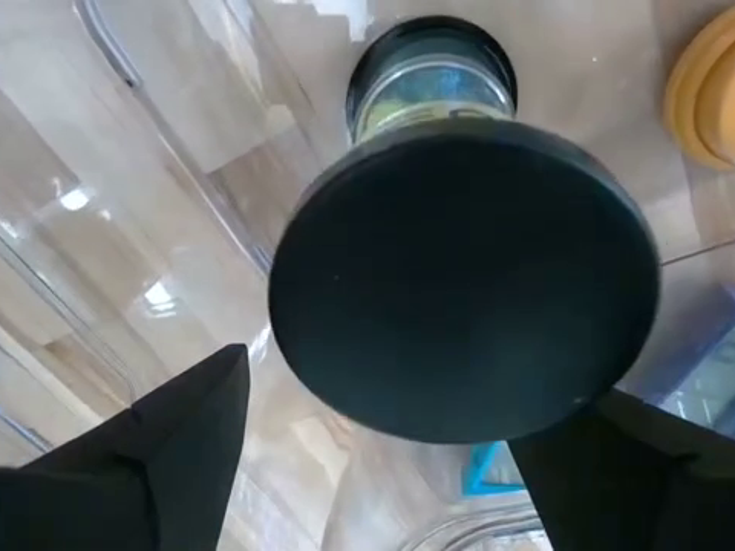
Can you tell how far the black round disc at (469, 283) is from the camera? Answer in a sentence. The estimated depth of the black round disc at (469, 283) from the camera is 0.060 metres.
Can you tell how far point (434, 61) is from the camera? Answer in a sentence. The estimated depth of point (434, 61) from the camera is 0.118 metres.
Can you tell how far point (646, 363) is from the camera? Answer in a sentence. The estimated depth of point (646, 363) from the camera is 0.194 metres.
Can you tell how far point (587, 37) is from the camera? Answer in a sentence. The estimated depth of point (587, 37) from the camera is 0.132 metres.
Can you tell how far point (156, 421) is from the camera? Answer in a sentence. The estimated depth of point (156, 421) from the camera is 0.067 metres.
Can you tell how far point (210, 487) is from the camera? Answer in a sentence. The estimated depth of point (210, 487) from the camera is 0.079 metres.
